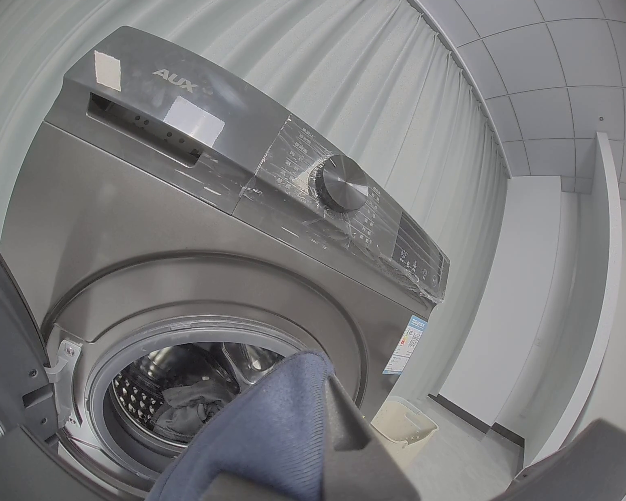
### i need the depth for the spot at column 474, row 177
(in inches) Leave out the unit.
57.7

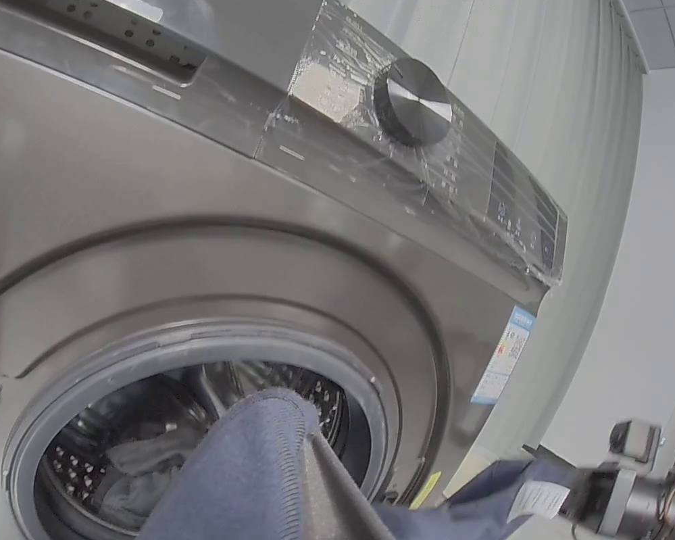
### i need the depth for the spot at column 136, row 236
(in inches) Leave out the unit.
6.6

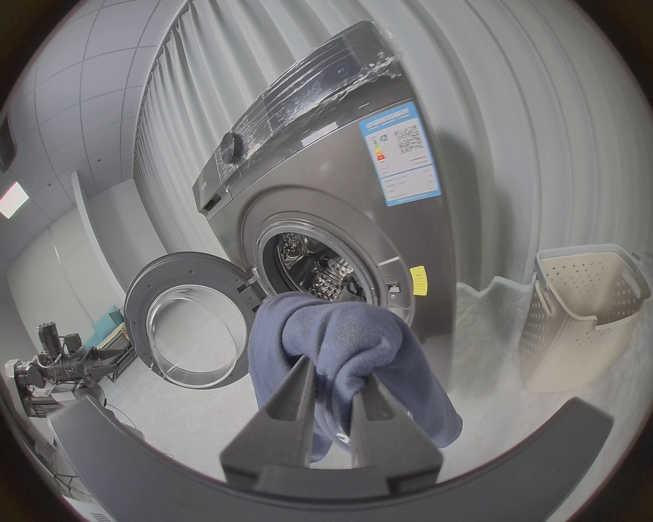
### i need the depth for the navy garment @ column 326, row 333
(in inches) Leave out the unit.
3.0

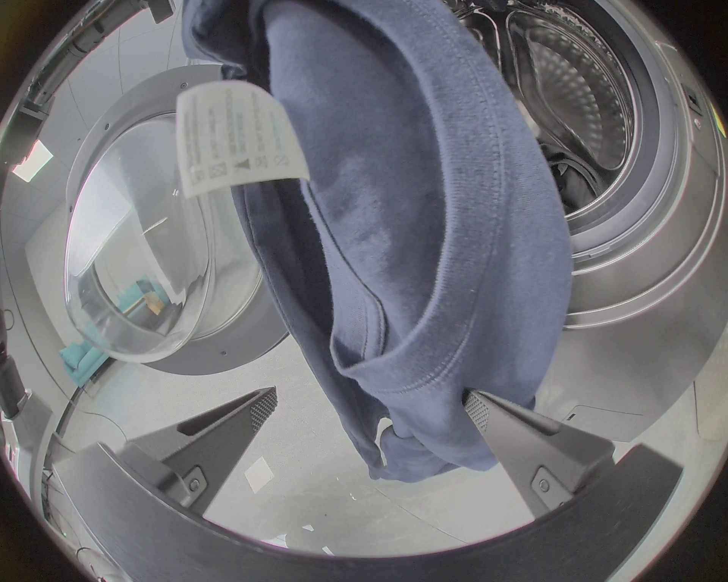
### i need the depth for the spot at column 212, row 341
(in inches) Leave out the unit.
8.9

